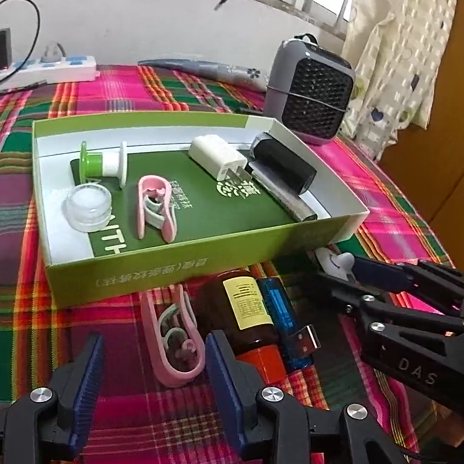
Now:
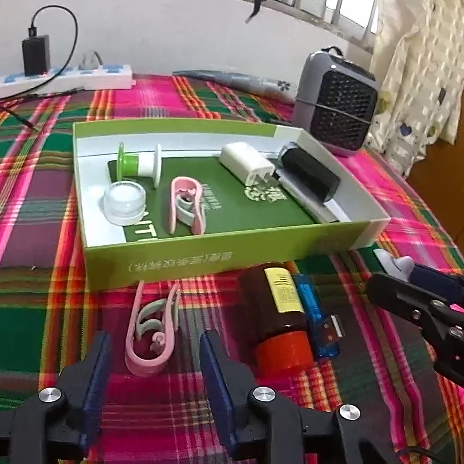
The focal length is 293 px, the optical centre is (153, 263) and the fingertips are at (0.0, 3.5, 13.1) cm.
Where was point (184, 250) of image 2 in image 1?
[155, 259]
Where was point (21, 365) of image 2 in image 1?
out of view
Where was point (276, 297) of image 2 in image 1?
[236, 312]
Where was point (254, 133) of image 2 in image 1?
[224, 124]
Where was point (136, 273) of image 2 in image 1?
[104, 286]
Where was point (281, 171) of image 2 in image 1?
[254, 164]
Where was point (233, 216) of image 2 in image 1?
[205, 215]
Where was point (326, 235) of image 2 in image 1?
[304, 233]
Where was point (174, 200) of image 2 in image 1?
[142, 202]
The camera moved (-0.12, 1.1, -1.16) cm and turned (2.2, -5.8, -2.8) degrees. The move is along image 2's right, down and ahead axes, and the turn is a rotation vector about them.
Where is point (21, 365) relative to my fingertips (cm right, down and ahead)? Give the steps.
In image 1: out of view, so can't triangulate
Depth by eye ≈ 12.8 cm
Right of the camera ≈ -6.5 cm
Down from the camera ≈ 5.0 cm
From the fingertips = (right, down, depth) - fingertips = (-6.5, 5.0, 12.8) - (0.0, 3.5, 13.1) = (-6.5, 1.5, -0.3) cm
Between the fingers? no
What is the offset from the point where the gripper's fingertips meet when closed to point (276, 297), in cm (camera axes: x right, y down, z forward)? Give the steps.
In image 1: (236, 312)
Lens distortion: small
With the camera's turn undone = (236, 312) rotated by (-2.2, 5.8, 2.8) degrees = (267, 330)
Parallax in y = 330 - 297 = 33 px
Pixels from centre = 330 - 263 = 67 px
Depth = (focal length * move down - pixels from centre * move ahead) / parallax = (293 * 1.1 - 67 * (-1.16)) / 33 = (322.3 - (-77.72)) / 33 = 400.02 / 33 = 12.1 cm
Right of the camera ≈ 5.5 cm
Down from the camera ≈ 1.5 cm
From the fingertips = (right, down, depth) - fingertips = (5.5, 1.5, 12.1) - (0.0, 3.5, 13.1) = (5.5, -2.0, -1.0) cm
Between the fingers? no
